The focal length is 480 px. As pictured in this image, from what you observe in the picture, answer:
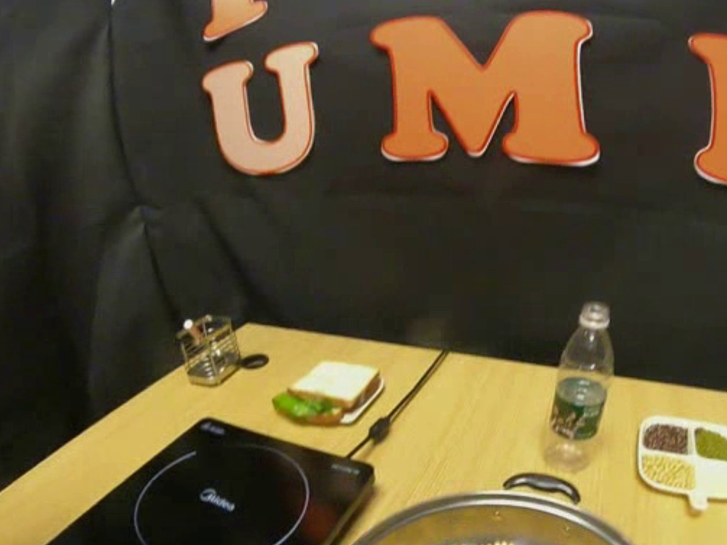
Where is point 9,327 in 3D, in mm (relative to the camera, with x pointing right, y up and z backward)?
(-809, -75, -871)

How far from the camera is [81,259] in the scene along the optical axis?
101.4 cm

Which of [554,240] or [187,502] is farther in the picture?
[554,240]

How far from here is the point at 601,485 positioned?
17.90 inches

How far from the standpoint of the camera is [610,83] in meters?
0.61

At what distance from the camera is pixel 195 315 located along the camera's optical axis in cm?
101.8

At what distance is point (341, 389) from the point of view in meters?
0.69

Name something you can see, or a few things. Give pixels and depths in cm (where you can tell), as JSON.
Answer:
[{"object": "sandwich", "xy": [331, 391], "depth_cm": 69.6}, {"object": "induction cooktop", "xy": [201, 528], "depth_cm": 39.3}, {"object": "water bottle", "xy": [580, 388]}]

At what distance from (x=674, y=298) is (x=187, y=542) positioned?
30.87 inches

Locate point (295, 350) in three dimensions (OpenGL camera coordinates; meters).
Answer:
(-0.138, -0.175, -0.951)

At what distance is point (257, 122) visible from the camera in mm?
845

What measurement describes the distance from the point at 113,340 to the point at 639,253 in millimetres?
1124

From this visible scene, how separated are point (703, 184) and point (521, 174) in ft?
0.97

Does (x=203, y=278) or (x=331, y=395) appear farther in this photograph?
(x=203, y=278)

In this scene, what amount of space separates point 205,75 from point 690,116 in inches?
32.94

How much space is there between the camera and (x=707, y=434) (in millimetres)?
493

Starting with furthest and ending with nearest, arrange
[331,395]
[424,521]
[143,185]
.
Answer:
1. [143,185]
2. [331,395]
3. [424,521]

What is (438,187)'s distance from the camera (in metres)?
0.78
